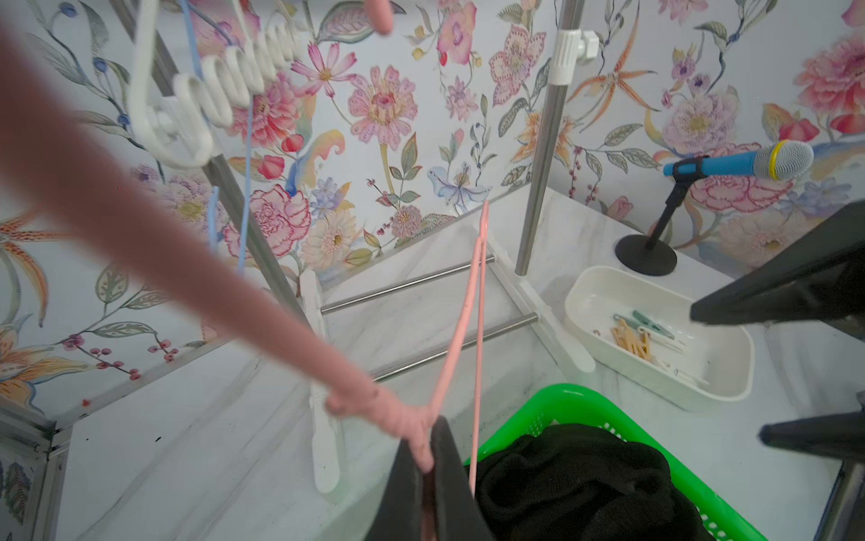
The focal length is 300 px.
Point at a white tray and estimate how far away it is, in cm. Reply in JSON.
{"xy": [655, 384], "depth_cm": 44.7}
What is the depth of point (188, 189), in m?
0.46
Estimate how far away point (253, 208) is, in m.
0.53
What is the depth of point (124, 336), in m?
0.51
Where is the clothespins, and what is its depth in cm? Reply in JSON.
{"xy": [633, 340], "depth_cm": 50.8}
